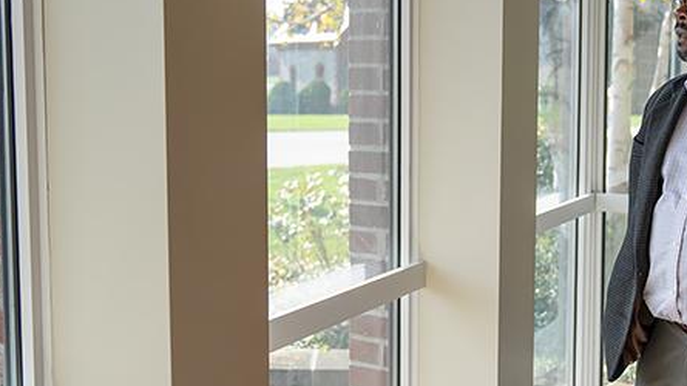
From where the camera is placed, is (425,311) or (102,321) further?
(425,311)

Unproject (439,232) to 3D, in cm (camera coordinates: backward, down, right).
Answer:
(-286, 10, 26)

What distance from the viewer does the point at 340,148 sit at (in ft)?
8.23

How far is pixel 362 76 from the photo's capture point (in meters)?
2.61

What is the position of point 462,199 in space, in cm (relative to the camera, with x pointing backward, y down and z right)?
(-281, 2, 31)

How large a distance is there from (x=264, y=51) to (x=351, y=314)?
867mm

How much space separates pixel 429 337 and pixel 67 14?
160 centimetres

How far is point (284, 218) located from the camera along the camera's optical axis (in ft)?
7.44

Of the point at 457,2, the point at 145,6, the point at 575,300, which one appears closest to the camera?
the point at 145,6

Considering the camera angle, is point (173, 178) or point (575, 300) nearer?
point (173, 178)

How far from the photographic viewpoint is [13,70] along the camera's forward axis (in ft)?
5.30

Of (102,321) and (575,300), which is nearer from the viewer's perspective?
(102,321)

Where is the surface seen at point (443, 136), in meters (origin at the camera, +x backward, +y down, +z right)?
(-2.82, -0.15, 0.26)

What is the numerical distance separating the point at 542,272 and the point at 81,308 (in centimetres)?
263

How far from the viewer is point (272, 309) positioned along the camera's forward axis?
2174mm

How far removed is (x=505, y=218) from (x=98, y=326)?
146cm

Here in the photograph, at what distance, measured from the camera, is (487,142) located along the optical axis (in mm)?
2765

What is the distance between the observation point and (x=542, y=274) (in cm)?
400

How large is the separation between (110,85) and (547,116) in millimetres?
2672

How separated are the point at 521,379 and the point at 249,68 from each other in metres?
1.64

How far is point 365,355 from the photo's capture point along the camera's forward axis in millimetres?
2677

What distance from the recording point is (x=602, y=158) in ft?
15.0

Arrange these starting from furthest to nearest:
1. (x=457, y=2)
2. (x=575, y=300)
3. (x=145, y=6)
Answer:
(x=575, y=300)
(x=457, y=2)
(x=145, y=6)
